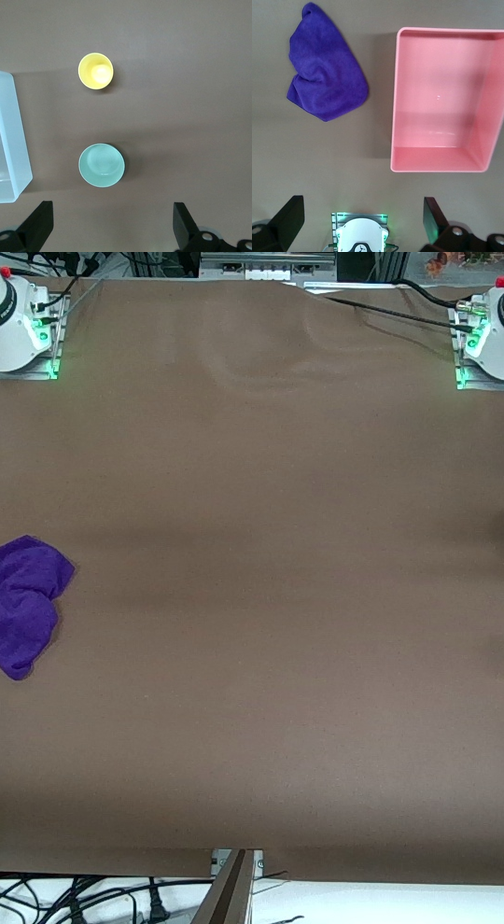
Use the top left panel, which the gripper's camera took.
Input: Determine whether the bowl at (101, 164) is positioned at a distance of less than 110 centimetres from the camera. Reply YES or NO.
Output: YES
